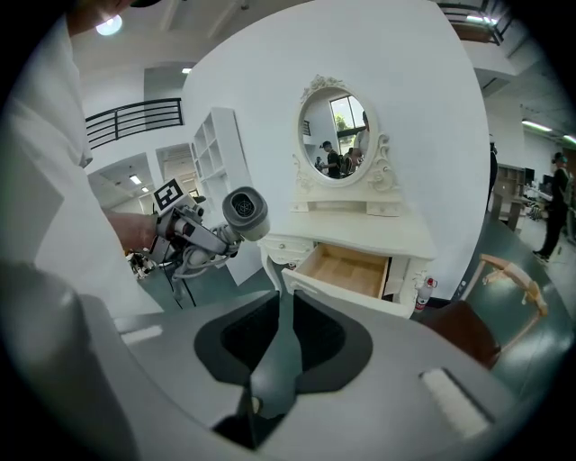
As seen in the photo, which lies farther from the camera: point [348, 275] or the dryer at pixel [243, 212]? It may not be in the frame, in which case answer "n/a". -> That would be point [348, 275].
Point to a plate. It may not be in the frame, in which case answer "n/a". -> n/a
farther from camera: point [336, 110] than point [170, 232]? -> yes
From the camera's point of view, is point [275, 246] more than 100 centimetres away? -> no
